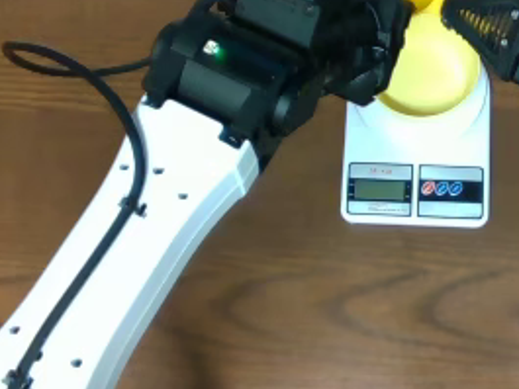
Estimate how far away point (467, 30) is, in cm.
66.7
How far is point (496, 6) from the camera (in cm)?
65.2
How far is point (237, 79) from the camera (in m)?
0.468
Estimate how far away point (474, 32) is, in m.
0.664
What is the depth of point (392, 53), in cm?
64.2
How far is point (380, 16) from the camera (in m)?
0.617
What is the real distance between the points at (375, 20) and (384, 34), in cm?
1.4
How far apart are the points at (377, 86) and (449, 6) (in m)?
0.089
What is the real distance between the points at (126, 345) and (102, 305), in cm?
3.4
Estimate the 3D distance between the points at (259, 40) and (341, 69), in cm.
10.8
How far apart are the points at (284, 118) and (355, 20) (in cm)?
13.5
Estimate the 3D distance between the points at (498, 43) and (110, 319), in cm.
39.6
